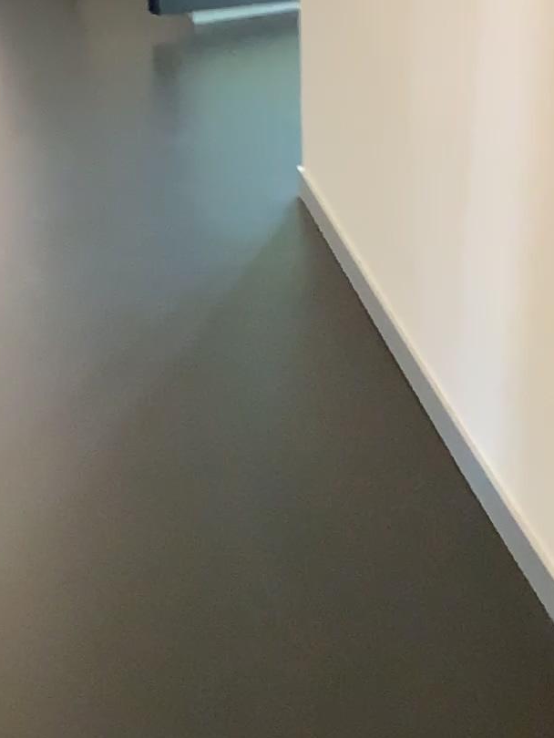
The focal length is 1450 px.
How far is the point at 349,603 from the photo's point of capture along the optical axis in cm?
249

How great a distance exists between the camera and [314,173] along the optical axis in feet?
12.7

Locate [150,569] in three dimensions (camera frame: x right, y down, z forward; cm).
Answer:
(-23, 36, 258)

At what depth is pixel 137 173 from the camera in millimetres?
4355

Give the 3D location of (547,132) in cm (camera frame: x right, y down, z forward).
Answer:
(41, -36, 224)

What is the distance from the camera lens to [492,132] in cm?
248

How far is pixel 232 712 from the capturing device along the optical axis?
2.25 meters

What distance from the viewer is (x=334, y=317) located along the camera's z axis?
3.45 metres

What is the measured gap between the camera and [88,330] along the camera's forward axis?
343 cm

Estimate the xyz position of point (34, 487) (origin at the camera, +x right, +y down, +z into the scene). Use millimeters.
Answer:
(-477, 234, 2830)

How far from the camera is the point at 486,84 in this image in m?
2.49

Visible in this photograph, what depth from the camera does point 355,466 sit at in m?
2.87
